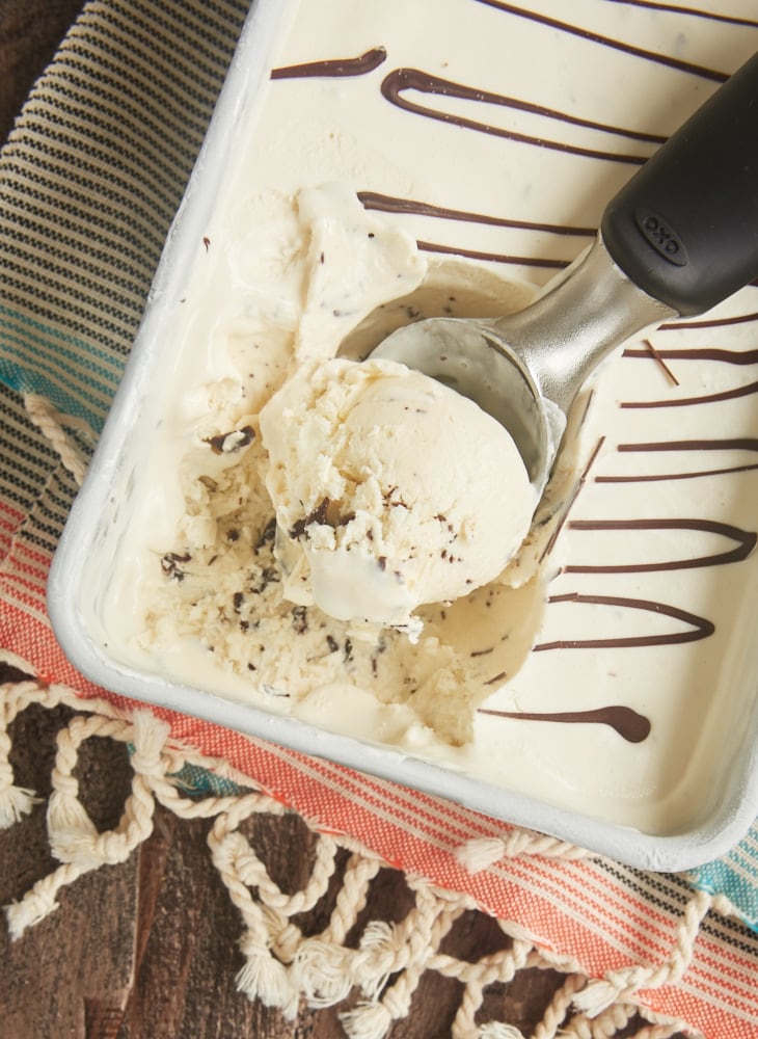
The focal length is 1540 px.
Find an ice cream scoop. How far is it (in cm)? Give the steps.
Pixel: (387, 491)
Opposite edges: (273, 396), (495, 577)
Apparent size = √((495 − 273)² + (577 − 396)²) = 286 px
Real size ≈ 6.2 cm
Depth = focal length × real size ÷ apparent size = 1540 × 6.2 ÷ 286 = 33.4 cm
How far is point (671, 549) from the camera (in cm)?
35.3
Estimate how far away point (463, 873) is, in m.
0.40
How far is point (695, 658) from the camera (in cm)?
35.3
